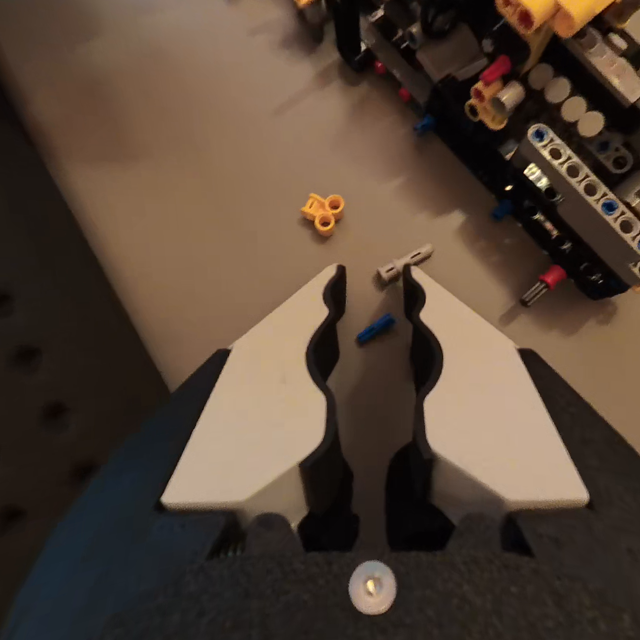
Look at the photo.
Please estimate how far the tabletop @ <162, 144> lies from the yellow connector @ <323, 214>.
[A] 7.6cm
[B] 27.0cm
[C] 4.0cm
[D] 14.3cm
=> A
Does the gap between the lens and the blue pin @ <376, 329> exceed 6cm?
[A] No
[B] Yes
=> B
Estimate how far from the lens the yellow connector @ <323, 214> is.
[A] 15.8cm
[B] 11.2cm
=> A
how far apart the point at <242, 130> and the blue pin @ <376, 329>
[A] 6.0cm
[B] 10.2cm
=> B
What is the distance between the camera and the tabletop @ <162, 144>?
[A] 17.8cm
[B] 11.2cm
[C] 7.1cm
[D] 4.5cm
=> A
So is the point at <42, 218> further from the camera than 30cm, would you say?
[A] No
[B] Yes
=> A
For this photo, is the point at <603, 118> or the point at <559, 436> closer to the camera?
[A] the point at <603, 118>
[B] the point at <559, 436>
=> B
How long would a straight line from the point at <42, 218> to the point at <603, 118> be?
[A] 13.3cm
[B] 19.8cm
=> B
